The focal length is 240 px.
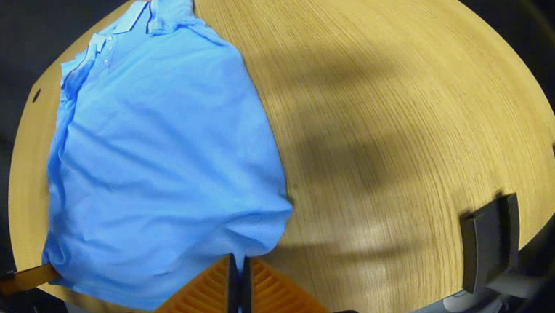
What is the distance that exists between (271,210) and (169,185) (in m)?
0.090

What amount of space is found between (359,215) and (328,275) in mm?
51

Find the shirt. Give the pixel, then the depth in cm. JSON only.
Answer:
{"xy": [161, 160], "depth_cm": 18.9}

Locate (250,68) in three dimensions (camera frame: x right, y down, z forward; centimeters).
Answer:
(-2.3, -9.4, 20.3)

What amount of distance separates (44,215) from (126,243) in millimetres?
249

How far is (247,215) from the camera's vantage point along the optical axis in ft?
0.523

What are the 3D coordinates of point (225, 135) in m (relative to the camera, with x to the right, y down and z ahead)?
(-0.042, -0.019, 0.184)

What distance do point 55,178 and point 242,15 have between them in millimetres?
352

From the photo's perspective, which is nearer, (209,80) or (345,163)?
(345,163)

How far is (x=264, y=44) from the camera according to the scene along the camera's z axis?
0.683 feet

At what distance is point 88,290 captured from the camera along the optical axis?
158 millimetres

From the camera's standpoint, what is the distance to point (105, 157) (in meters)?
0.208

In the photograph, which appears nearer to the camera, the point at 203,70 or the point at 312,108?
the point at 312,108

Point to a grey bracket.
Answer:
[488, 240]

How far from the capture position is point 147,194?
0.594 feet

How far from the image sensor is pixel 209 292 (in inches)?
3.63

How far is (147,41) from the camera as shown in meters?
0.249

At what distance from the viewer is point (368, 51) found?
18.1 centimetres

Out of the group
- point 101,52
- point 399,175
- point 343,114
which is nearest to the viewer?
point 399,175
